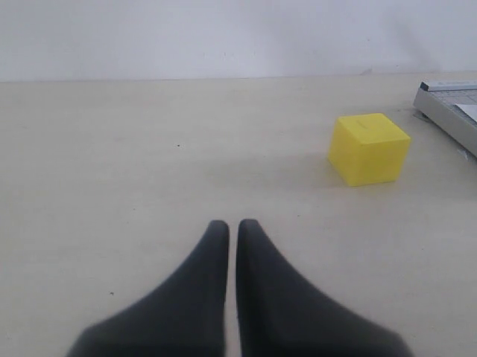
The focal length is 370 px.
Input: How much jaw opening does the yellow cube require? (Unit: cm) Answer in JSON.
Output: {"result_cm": 9.2}
